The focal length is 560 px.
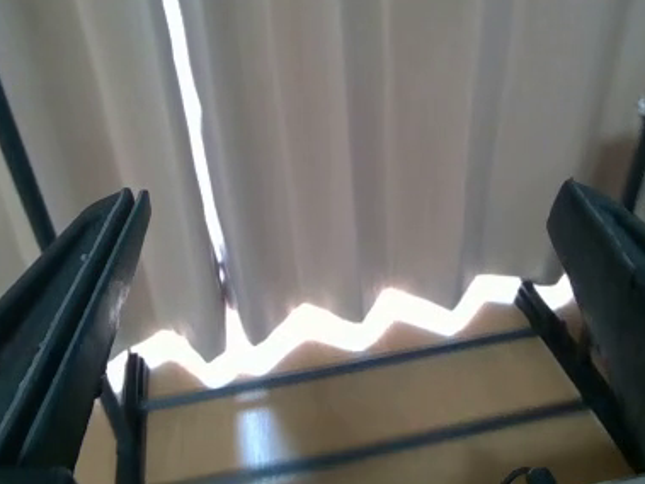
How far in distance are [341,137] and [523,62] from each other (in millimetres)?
289

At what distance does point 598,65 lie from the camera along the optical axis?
2.709ft

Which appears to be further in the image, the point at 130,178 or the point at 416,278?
the point at 416,278

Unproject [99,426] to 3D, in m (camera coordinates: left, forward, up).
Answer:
(0.365, 0.901, -0.302)

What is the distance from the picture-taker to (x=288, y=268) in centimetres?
95.9

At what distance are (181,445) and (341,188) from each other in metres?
0.473

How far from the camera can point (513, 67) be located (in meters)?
0.813

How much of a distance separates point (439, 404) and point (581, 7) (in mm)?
628

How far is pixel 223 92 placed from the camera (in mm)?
733

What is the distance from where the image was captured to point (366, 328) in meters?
1.027

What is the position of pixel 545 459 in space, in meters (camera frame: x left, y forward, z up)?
(-0.326, 0.825, -0.318)

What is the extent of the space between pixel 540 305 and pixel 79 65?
870 mm

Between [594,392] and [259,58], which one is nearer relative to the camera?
[259,58]

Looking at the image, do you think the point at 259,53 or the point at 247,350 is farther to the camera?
the point at 247,350

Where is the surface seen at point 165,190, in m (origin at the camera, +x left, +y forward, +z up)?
(0.227, 0.794, 0.076)

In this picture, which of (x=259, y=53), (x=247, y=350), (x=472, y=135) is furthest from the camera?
(x=247, y=350)

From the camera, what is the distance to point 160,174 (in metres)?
0.780

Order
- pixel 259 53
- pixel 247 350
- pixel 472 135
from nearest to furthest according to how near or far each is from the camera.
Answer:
pixel 259 53 < pixel 472 135 < pixel 247 350

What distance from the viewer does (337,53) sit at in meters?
0.727

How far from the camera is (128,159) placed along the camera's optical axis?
0.795 m

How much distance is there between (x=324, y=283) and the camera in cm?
99.0

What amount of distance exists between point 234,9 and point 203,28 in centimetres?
4.9

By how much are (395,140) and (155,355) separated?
0.570 meters
